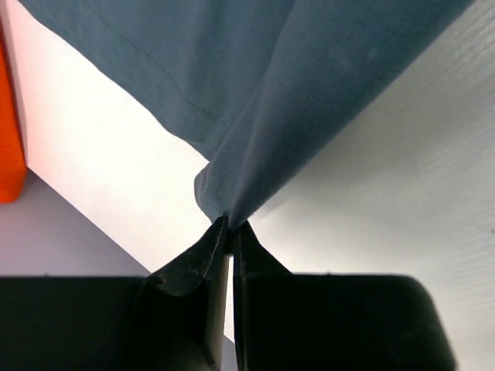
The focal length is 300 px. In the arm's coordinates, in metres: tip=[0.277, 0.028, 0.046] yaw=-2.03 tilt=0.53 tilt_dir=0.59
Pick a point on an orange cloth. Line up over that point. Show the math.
Orange cloth: at (12, 165)
Where the gripper would land: (263, 187)
Offset right in the image: about -0.256 m
Offset up in the image: about -0.049 m, after correcting for the viewing angle (in raw pixels, the point is above the landing spot)
Image right, in the arm's axes = (cos(yaw), sin(yaw)) = (cos(-2.03), sin(-2.03)) = (-0.443, -0.896)
Image up, in the arm's axes = (-sin(yaw), cos(yaw)) = (0.896, -0.443)
Move = offset right * image right + offset up * image up = -0.256 * (-0.443, -0.896) + (-0.049) * (0.896, -0.443) = (0.070, 0.251) m
New position = tip + move = (0.277, 0.028) + (0.070, 0.251) = (0.347, 0.279) m
Length of the move = sqrt(0.070^2 + 0.251^2) = 0.261 m
Lined up already (within 0.02 m)? 0.261 >= 0.02, so no
